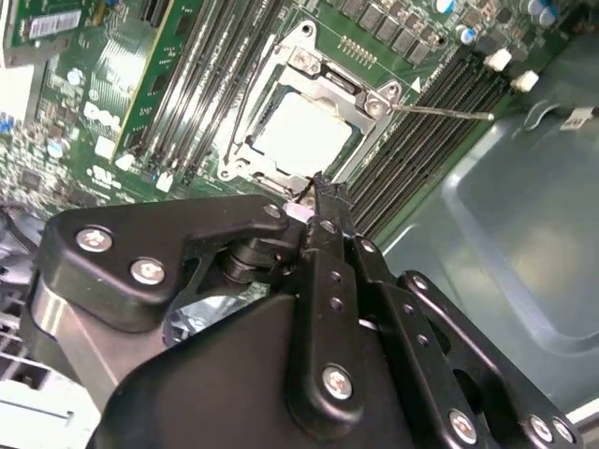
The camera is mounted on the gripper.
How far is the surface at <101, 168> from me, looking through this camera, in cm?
22.6
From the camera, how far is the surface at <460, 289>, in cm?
18.8
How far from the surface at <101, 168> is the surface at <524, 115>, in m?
0.246
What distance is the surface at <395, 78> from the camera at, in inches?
7.8
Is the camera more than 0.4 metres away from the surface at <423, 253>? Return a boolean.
false
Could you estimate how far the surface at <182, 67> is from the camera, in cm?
19.1
